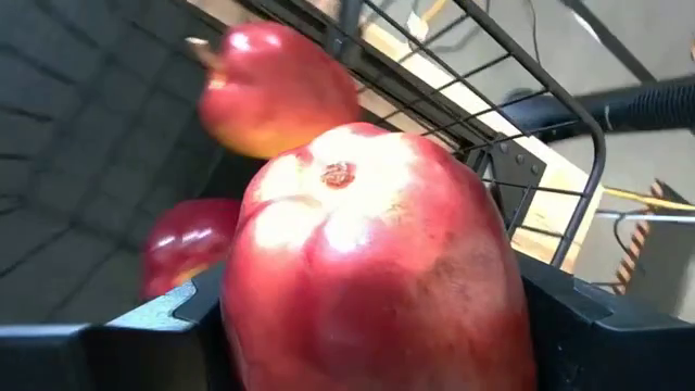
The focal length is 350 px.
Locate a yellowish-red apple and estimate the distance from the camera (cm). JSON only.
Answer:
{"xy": [278, 92], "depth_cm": 17.1}

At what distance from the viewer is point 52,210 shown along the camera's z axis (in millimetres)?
203

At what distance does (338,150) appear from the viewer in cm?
7.8

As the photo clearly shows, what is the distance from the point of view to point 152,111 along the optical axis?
0.214m

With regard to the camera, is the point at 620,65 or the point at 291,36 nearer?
the point at 291,36

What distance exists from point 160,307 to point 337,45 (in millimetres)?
204

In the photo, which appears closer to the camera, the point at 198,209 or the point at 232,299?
the point at 232,299

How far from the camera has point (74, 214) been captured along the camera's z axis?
20.6 centimetres

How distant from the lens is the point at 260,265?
0.201ft

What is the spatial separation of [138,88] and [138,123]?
0.021 metres

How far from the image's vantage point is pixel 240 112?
168mm

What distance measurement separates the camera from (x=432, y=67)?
269 millimetres

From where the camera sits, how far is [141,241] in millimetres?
221

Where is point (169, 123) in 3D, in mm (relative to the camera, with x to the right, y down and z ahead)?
(-111, -45, 219)

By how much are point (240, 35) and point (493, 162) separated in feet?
0.683

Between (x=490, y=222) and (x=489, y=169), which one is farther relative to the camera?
(x=489, y=169)

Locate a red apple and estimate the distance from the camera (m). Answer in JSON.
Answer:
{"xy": [369, 250], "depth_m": 0.057}

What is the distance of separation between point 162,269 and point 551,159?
0.316 meters

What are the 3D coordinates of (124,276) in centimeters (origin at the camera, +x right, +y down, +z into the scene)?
(-13.9, 5.0, 21.9)
